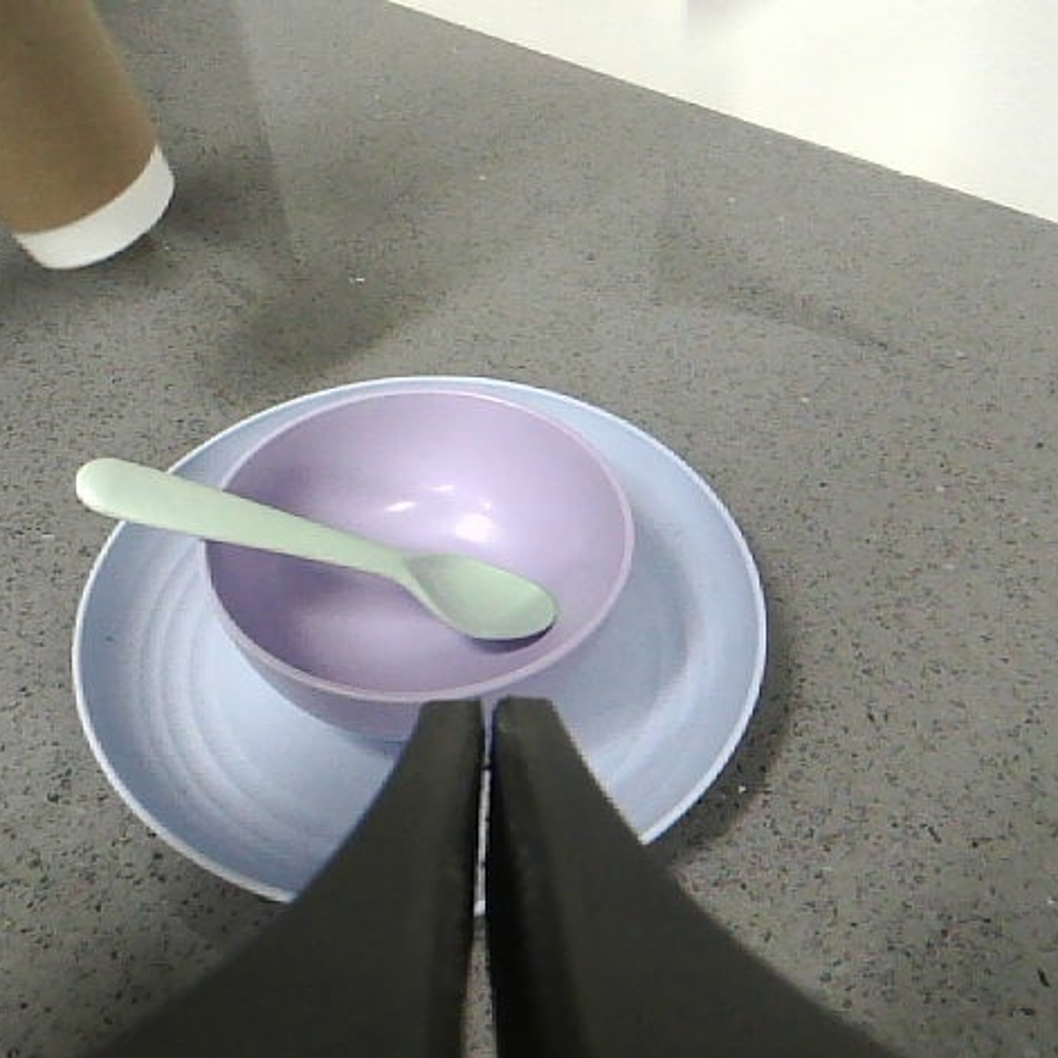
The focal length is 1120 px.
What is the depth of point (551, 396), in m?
0.447
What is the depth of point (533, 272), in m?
0.565
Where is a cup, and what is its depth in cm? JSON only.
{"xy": [14, 88], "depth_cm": 33.5}
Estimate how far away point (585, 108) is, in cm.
69.3
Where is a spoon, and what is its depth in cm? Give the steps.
Position in the image: (484, 600)
Opposite edges: (82, 467), (551, 623)
Apparent size = √((551 - 82)² + (623 - 467)²) = 494 px
Actual size ≈ 15.7 cm
Depth = focal length × actual size / apparent size = 1120 × 15.7 / 494 = 35.6 cm
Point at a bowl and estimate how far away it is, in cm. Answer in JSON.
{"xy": [418, 470], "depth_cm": 41.4}
